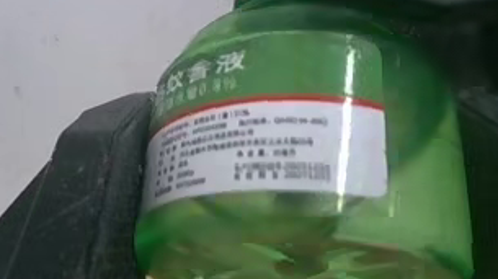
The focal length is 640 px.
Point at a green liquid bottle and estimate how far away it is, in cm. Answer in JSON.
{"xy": [304, 181], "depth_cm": 6.7}
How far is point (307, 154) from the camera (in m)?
0.07
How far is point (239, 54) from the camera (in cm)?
7.7
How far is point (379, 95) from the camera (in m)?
0.07
